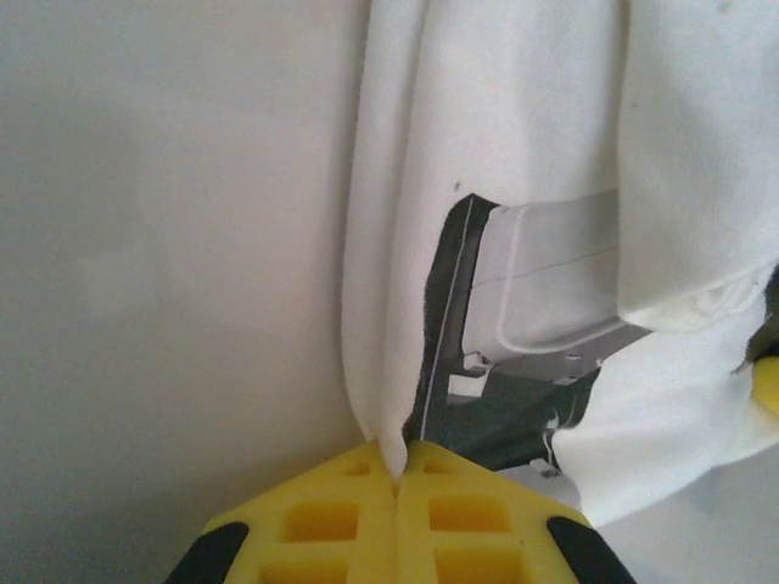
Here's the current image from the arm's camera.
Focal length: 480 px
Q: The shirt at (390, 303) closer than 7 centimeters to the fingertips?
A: yes
